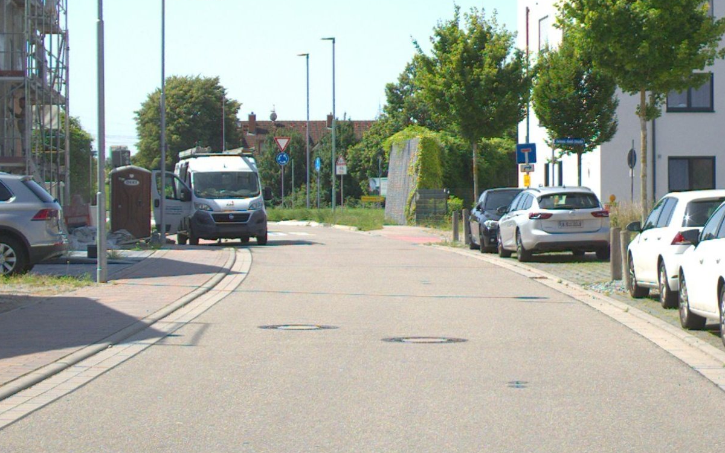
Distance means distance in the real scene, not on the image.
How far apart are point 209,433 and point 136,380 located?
329cm

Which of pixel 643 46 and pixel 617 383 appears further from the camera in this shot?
pixel 643 46

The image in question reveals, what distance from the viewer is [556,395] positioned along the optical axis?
15.3 meters

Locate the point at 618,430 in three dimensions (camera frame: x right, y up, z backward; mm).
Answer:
(1624, -1293, -13117)

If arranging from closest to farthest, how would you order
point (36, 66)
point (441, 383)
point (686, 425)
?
point (686, 425)
point (441, 383)
point (36, 66)

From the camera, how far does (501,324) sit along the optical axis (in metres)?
22.6

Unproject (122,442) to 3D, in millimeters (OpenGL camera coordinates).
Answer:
(-1406, -1255, -12192)

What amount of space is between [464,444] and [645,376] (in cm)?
469

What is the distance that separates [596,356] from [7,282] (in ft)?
40.1

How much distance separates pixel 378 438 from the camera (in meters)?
12.5

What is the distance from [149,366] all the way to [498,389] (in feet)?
10.3

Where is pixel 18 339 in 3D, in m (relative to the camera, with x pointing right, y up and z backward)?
(-3.15, -1.03, -19.11)

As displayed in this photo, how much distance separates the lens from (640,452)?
12.0 metres

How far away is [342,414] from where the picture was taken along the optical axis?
13.8m

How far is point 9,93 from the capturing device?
1968 inches

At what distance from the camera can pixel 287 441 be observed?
12.2 metres

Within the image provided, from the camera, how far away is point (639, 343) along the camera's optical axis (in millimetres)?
20148

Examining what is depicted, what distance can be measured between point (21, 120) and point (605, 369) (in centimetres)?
3737

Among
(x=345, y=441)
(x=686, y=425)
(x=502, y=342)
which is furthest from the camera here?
(x=502, y=342)

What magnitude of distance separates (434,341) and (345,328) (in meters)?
1.78

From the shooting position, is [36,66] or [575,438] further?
[36,66]

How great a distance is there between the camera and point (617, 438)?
12643 mm

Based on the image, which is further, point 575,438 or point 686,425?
point 686,425
